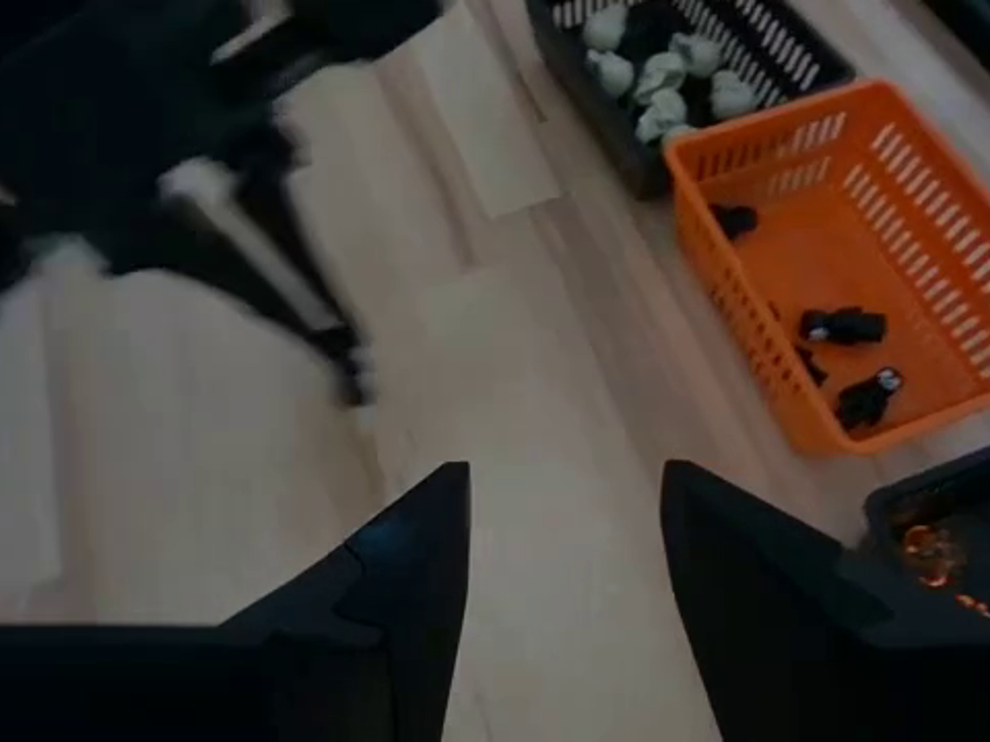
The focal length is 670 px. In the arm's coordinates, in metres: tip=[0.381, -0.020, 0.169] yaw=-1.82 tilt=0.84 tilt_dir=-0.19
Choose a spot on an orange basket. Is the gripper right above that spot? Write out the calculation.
Orange basket: at (885, 235)
Where the gripper would land: (550, 625)
Offset right in the picture ~ 0.165 m
Offset up in the picture ~ 0.174 m
Picture right, in the arm's axes = (cos(yaw), sin(yaw)) = (cos(-1.82), sin(-1.82)) = (-0.247, -0.969)
Picture up, in the arm's axes = (-sin(yaw), cos(yaw)) = (0.969, -0.247)
Move = offset right * picture right + offset up * picture up = 0.165 * (-0.247, -0.969) + 0.174 * (0.969, -0.247) = (0.128, -0.203) m
New position = tip + move = (0.381, -0.020) + (0.128, -0.203) = (0.509, -0.223) m
Distance to move = sqrt(0.128**2 + (-0.203)**2) = 0.240 m
Lined up (within 0.02 m)? 0.240 >= 0.02, so no
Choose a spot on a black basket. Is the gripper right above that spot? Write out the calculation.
Black basket: at (788, 62)
Where the gripper would land: (550, 625)
Offset right in the picture ~ 0.127 m
Offset up in the picture ~ 0.262 m
Picture right, in the arm's axes = (cos(yaw), sin(yaw)) = (cos(-1.82), sin(-1.82)) = (-0.247, -0.969)
Picture up, in the arm's axes = (-sin(yaw), cos(yaw)) = (0.969, -0.247)
Move = offset right * picture right + offset up * picture up = 0.127 * (-0.247, -0.969) + 0.262 * (0.969, -0.247) = (0.223, -0.188) m
New position = tip + move = (0.381, -0.020) + (0.223, -0.188) = (0.604, -0.208) m
Distance to move = sqrt(0.223**2 + (-0.188)**2) = 0.292 m
Lined up (within 0.02 m)? 0.292 >= 0.02, so no
